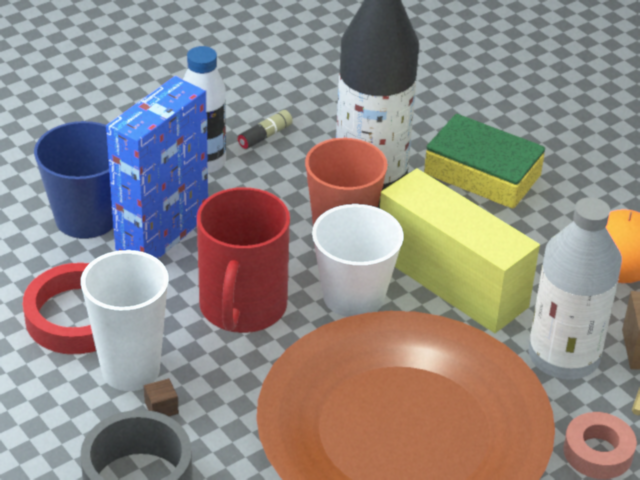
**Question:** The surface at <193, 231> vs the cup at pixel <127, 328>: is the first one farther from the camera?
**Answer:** yes

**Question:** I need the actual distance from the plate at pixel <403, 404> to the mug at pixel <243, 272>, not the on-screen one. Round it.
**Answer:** 19 centimetres

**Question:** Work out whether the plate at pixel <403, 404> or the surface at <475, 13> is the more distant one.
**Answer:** the surface at <475, 13>

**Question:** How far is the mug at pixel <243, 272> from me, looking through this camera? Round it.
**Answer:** 143 centimetres

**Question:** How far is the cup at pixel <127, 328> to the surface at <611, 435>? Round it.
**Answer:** 43 centimetres

